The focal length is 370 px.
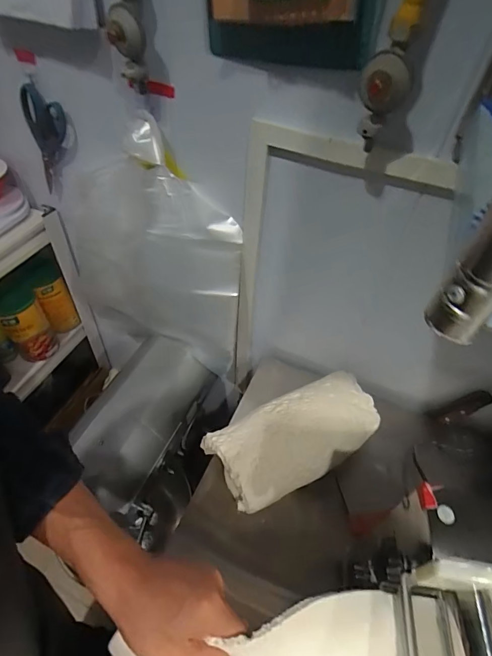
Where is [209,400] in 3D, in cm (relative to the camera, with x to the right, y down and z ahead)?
(-11.4, 22.6, 116.0)

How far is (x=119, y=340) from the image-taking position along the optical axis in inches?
46.65

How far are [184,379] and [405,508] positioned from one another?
0.597 metres

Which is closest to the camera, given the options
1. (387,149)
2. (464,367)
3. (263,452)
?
(387,149)

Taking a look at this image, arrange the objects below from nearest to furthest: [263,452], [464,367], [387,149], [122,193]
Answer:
[387,149] < [263,452] < [122,193] < [464,367]

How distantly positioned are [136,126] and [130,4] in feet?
0.516

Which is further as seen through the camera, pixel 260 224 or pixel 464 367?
pixel 464 367

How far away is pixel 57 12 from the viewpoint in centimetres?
51.3

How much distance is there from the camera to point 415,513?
39.8 centimetres

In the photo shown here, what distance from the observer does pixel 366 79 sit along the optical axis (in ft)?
1.303

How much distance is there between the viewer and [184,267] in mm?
709

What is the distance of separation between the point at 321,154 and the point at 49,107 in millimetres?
519

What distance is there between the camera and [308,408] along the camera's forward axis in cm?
66.8

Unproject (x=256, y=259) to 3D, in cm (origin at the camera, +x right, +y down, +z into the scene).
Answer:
(2.0, -13.0, 70.8)

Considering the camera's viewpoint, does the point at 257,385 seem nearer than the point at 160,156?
No

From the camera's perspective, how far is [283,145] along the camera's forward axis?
1.830 ft

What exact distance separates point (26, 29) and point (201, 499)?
2.903ft

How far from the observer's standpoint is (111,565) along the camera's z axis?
346 mm

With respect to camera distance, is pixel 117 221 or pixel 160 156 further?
pixel 117 221

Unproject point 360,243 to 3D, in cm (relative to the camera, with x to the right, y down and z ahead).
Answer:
(19.8, -14.7, 64.8)

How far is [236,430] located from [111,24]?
0.654 m

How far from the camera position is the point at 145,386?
2.849 feet

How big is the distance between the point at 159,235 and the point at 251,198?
7.21 inches
